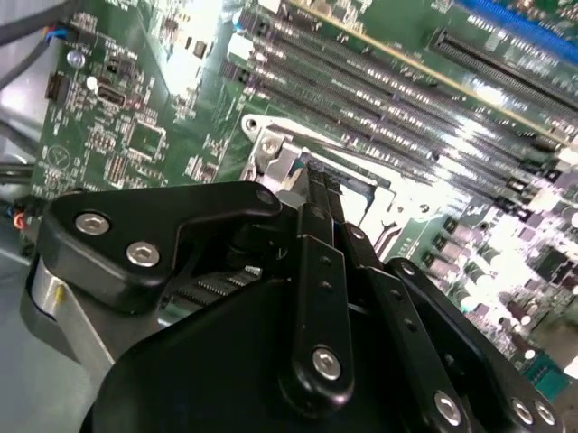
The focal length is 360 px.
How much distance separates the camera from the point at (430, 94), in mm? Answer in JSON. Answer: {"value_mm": 159}
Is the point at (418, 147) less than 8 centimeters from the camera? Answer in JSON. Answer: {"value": false}
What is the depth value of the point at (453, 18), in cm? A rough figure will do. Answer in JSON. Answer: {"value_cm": 15}
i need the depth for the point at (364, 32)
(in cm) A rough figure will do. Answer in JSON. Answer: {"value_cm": 15}
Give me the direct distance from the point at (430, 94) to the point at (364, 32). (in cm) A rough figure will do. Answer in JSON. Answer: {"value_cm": 4}
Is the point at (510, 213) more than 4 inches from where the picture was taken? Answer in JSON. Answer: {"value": true}
